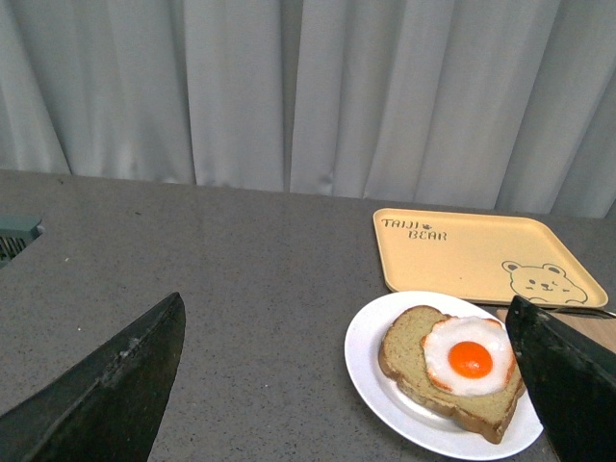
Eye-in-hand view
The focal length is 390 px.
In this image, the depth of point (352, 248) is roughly 612 millimetres.
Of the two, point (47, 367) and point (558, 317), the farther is point (558, 317).
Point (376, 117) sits 665 millimetres from the camera.
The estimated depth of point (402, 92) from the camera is 622 millimetres.
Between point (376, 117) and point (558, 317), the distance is 410 millimetres.
